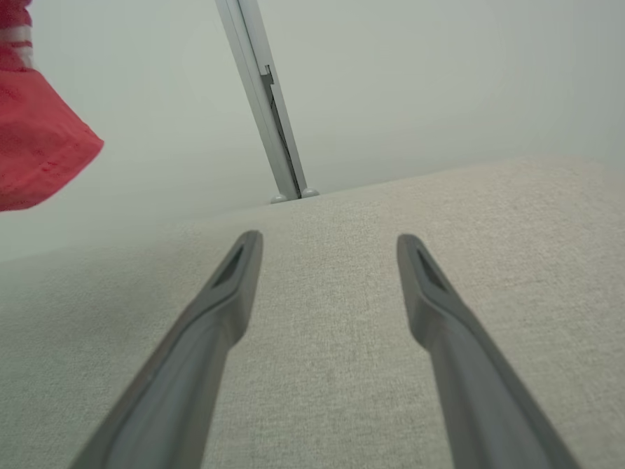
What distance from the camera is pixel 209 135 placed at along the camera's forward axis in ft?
2.288

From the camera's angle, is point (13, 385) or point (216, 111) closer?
point (13, 385)

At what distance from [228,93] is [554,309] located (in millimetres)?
625

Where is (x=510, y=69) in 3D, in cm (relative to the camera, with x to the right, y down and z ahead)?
(35.6, -29.8, 58.0)

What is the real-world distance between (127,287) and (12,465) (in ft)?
0.536

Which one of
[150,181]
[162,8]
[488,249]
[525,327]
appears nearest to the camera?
[525,327]

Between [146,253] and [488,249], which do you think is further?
[146,253]

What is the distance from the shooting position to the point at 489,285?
24.3cm

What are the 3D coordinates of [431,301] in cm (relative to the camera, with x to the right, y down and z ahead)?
(2.8, 1.6, 7.9)

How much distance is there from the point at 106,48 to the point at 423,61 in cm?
57.2

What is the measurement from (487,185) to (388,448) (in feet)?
0.978

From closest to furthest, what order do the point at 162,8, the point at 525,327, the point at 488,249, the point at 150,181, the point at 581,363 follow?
the point at 581,363 → the point at 525,327 → the point at 488,249 → the point at 162,8 → the point at 150,181

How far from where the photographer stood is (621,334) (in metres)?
0.189

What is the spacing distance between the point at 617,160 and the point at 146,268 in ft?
2.855

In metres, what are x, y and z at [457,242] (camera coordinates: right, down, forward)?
(0.126, 0.007, 0.289)

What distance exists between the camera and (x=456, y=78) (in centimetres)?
59.8

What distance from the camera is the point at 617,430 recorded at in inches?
6.03

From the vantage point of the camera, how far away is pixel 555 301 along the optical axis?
0.218m

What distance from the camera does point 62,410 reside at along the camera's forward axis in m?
0.243

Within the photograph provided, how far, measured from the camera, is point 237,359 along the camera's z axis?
24.1cm

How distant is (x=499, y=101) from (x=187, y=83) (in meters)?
0.588

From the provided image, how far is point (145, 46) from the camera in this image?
61.5cm

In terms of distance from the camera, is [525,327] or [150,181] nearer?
[525,327]
